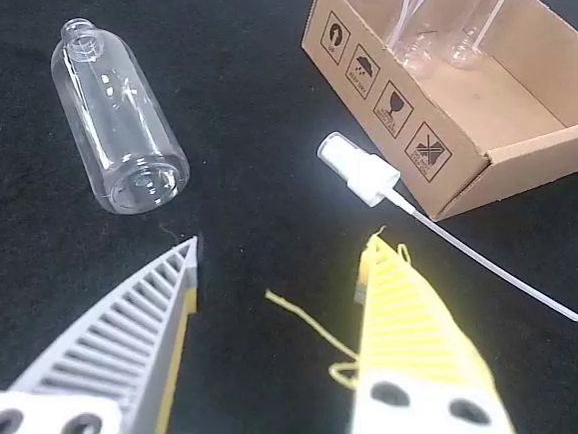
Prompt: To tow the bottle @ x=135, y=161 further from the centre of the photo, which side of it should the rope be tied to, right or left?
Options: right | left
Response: left

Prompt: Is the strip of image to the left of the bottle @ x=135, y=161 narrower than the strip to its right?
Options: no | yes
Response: yes

